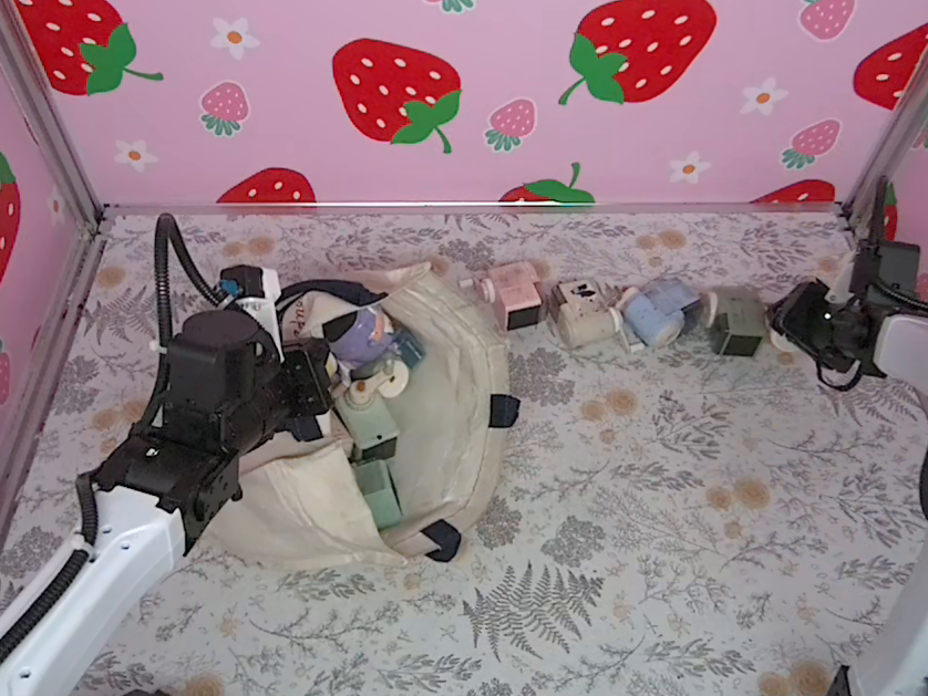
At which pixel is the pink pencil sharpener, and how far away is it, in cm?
(516, 283), 107.6 cm
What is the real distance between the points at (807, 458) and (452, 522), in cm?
45.2
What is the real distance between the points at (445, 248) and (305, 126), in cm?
27.0
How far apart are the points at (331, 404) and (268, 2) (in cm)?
56.1
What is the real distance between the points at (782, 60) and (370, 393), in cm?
70.6
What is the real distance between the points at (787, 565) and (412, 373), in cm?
47.7
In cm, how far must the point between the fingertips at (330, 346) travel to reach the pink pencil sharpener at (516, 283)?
34.0
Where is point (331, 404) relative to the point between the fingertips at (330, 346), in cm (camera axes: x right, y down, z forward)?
1.3, 4.5, -9.6
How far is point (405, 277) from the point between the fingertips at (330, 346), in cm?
11.7
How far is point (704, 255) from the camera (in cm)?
118.6
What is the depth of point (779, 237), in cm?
120.9
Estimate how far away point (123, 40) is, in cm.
105.1
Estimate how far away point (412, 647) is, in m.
0.840
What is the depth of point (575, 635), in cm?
84.5
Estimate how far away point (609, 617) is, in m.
0.857
